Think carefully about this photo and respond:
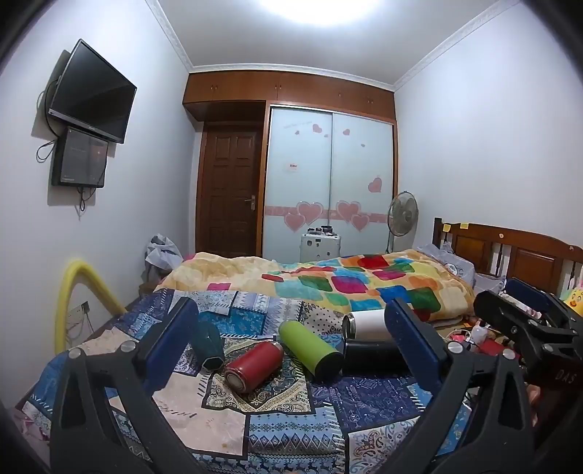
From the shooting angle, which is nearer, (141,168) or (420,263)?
(420,263)

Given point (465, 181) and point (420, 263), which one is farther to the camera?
point (465, 181)

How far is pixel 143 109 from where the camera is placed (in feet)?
4.32

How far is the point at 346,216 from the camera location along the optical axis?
237.5cm

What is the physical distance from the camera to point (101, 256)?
103.5 cm

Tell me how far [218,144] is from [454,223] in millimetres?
2870

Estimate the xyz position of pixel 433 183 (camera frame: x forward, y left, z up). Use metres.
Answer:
(1.712, -1.278, 0.463)

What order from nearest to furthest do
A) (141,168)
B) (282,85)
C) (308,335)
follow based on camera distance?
1. (308,335)
2. (141,168)
3. (282,85)

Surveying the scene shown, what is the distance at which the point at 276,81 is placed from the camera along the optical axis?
6.898 feet

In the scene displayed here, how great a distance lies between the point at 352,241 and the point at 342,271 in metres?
1.37

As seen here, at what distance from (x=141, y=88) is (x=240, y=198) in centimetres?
186.3

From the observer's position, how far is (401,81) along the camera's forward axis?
77.02 inches

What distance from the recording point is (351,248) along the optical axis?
2406mm

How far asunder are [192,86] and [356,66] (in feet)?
6.23

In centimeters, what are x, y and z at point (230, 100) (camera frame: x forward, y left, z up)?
(209.7, 68.2, 148.2)

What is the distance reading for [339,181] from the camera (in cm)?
233.3

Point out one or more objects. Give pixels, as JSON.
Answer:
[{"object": "patchwork bedspread", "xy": [277, 430]}]

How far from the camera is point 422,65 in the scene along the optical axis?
150.2 cm
